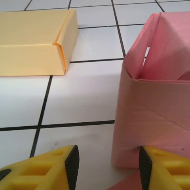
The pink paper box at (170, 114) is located 0.04 metres from the end effector's fingertips.
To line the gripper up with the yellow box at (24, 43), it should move 0.10 metres left and 0.05 metres up.
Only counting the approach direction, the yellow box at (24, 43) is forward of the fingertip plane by 0.12 metres.
